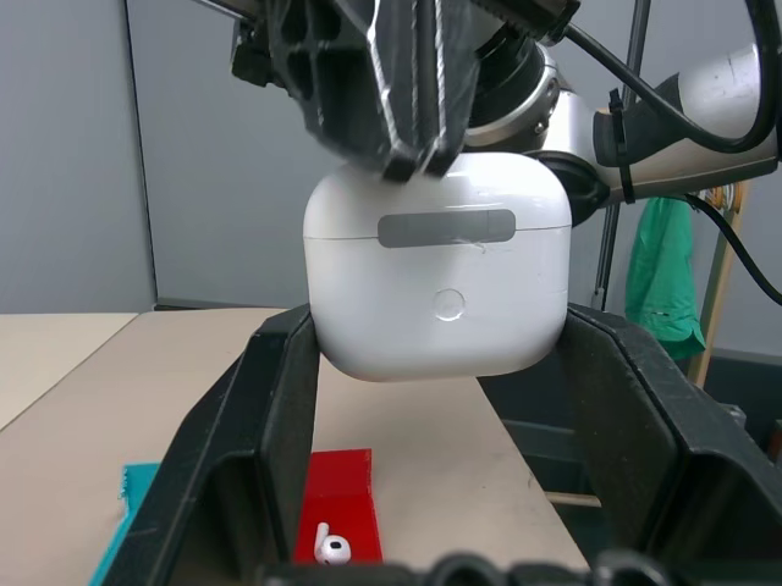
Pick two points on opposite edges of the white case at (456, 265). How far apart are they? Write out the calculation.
Physical size ≈ 5.0 cm
Opposite edges: (307, 273), (568, 260)
Size in pixels = √((568 - 307)² + (273 - 260)²) = 261 px
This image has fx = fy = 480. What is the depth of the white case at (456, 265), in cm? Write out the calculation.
Depth = focal length × physical size / size in pixels = 480 × 5.0 / 261 = 9.2 cm
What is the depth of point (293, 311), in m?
0.10
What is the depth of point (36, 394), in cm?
44.1
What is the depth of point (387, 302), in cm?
9.0
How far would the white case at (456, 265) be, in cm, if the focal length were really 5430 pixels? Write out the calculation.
Depth = focal length × physical size / size in pixels = 5430 × 5.0 / 261 = 104.0 cm
